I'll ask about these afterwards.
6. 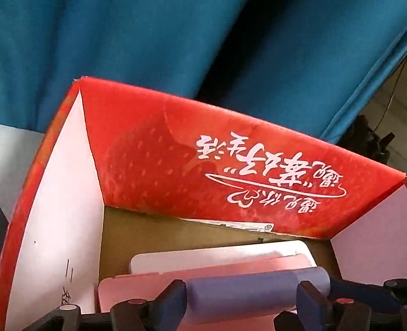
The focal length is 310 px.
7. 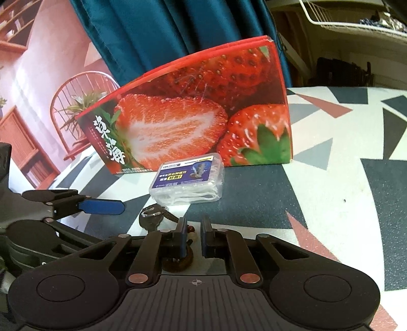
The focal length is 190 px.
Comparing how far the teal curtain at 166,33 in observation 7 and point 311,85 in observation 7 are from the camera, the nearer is the teal curtain at 166,33 in observation 7.
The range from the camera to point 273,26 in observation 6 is 25.4 cm.
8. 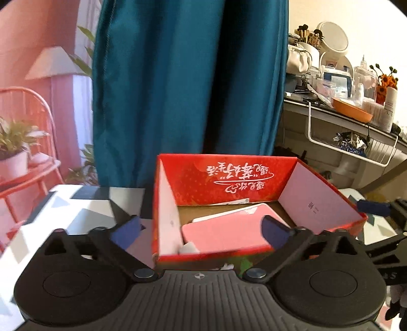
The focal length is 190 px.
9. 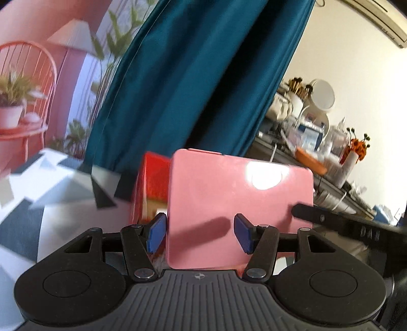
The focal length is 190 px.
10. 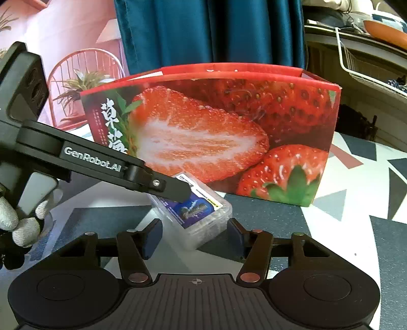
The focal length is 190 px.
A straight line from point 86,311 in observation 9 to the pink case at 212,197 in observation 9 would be 11.3 cm long.
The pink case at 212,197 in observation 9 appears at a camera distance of 13.8 cm.
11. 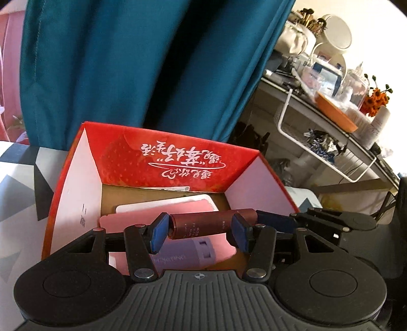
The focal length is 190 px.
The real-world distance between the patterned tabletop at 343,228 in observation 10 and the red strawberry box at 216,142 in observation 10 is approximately 16.0 cm.
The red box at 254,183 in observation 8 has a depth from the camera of 39.2 cm.
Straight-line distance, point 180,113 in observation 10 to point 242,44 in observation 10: 31.1 cm.
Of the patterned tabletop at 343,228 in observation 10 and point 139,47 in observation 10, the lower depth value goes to the patterned tabletop at 343,228 in observation 10.
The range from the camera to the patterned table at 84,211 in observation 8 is 35.3 cm.
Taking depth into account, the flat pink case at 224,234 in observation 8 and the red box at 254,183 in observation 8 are 14.0 cm apart.
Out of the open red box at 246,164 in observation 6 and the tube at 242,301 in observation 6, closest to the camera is the tube.
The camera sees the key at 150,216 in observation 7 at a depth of 18.6 cm.
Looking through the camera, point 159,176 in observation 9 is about 44.7 cm away.
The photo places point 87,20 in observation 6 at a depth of 21.9 cm.
